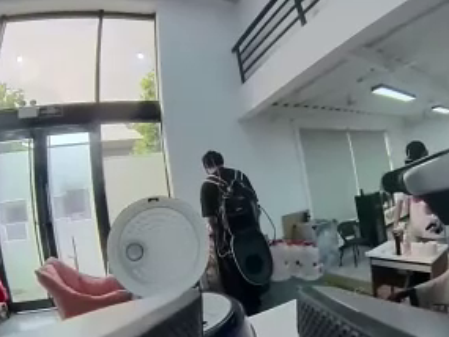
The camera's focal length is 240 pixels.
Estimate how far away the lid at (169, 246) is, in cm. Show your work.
Real size: about 26.2 cm
Edges: (107, 246), (207, 246)
Size in the image = 207 - 107 = 100 px
Distance = focal length * real size / size in the image = 240 * 26.2 / 100 = 62.9 cm
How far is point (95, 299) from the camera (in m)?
1.41
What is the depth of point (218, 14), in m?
3.92
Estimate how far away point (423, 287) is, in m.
0.92
